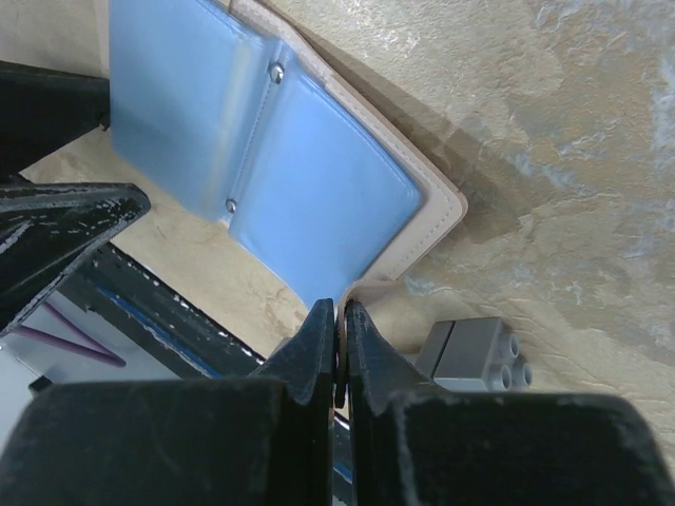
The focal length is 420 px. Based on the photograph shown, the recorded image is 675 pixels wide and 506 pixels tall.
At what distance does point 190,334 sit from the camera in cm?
30.5

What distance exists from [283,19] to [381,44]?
3.4cm

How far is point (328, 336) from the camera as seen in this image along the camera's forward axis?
10.5 cm

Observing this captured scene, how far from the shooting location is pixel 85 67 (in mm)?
190

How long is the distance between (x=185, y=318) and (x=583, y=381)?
0.811 feet

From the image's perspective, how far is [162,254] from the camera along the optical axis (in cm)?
26.0

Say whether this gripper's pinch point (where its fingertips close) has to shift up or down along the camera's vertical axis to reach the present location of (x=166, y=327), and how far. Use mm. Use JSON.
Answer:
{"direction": "down", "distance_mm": 34}

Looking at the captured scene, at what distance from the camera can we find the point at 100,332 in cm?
39.1

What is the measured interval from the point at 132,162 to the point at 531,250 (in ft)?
0.585

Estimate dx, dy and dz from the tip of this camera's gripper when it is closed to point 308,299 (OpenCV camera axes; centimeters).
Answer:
(-1.5, 0.0, 3.9)

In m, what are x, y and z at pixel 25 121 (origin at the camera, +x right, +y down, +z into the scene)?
(-0.134, -0.058, 0.171)

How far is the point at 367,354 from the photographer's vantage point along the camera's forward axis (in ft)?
0.302

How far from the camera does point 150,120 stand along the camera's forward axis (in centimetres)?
17.1

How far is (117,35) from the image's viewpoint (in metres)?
0.155

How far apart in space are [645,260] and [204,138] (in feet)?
0.518

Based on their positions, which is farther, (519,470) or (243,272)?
(243,272)

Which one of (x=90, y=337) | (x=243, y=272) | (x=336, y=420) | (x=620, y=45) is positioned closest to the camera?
(x=620, y=45)

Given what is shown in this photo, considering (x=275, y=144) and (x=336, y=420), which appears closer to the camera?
(x=275, y=144)

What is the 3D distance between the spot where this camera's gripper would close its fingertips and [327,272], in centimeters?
2.6

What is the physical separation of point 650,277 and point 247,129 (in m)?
0.143

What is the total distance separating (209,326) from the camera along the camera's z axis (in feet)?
0.928

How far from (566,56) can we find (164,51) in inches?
5.18

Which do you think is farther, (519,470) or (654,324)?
(654,324)

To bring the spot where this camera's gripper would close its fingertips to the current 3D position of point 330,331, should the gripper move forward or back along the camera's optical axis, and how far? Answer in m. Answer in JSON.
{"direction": "back", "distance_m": 0.040}

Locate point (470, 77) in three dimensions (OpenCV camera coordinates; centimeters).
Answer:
(3.5, -5.1, 11.6)

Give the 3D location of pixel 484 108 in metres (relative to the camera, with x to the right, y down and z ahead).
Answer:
(0.040, -0.044, 0.119)

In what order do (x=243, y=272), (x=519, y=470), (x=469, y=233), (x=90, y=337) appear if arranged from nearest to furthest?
1. (x=519, y=470)
2. (x=469, y=233)
3. (x=243, y=272)
4. (x=90, y=337)
